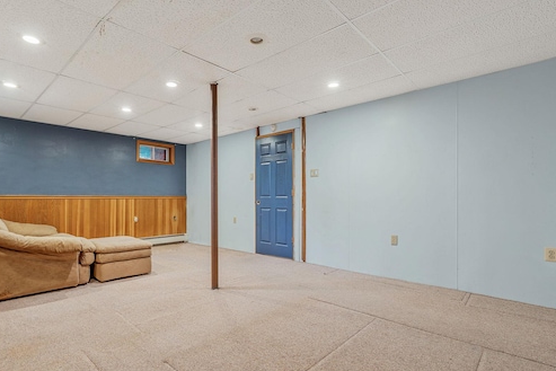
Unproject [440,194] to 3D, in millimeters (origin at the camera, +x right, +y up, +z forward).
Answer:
(1893, -120, 3717)

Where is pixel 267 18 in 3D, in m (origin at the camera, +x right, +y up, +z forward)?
(-0.09, 1.23, 2.26)

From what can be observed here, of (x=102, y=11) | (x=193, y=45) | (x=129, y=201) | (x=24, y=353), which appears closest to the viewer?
(x=24, y=353)

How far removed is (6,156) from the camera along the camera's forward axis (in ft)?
14.5

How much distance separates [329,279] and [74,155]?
16.3ft

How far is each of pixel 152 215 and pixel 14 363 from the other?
16.0 ft

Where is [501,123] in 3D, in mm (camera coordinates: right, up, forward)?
(2305, 634, 3387)

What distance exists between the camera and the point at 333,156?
4.63 meters

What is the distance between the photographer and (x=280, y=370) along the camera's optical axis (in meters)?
1.72

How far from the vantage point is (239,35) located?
247 centimetres

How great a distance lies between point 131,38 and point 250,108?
2.18 metres

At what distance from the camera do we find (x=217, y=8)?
2.11 metres

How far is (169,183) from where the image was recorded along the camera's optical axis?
6745 mm

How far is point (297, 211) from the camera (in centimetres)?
500

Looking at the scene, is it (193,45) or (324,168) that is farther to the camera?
(324,168)

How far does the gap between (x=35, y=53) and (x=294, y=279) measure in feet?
11.9

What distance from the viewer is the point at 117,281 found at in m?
3.44

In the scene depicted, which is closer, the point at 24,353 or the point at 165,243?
the point at 24,353

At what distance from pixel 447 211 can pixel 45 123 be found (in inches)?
248

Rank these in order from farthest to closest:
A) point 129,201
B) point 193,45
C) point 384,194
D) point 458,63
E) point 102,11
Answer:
point 129,201, point 384,194, point 458,63, point 193,45, point 102,11

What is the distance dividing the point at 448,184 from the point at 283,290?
227 centimetres

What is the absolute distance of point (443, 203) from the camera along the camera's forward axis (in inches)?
145
